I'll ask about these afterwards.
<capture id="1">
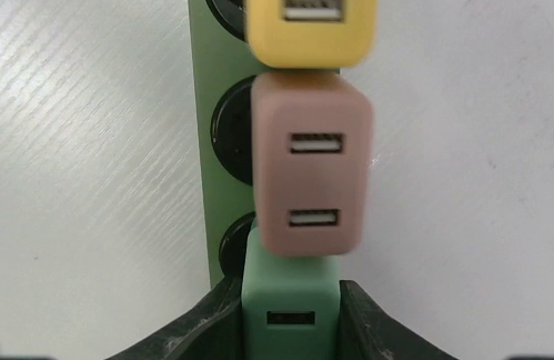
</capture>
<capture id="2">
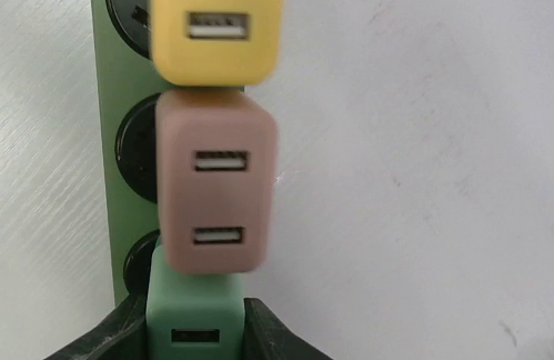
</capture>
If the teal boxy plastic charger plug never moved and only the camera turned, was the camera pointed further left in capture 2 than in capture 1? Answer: No
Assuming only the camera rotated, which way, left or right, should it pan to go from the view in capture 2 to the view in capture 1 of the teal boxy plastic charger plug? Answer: Left
